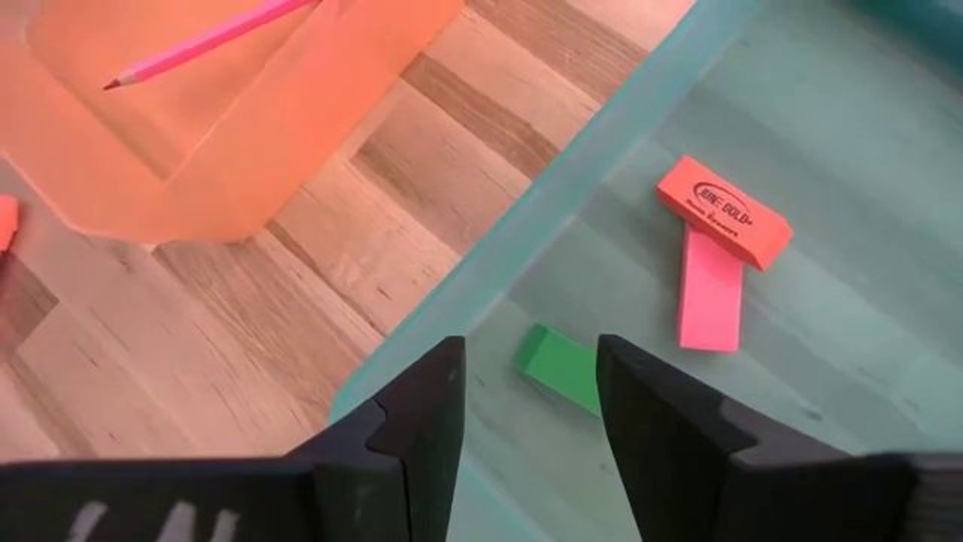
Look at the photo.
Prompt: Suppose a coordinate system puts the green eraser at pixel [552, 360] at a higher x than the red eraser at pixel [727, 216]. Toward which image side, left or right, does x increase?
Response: left

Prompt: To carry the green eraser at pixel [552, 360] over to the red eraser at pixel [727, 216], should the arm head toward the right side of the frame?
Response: yes

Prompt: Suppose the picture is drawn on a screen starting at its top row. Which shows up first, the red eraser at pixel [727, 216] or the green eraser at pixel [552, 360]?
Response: the red eraser

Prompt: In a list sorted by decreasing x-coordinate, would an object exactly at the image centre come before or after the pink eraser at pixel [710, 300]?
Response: after

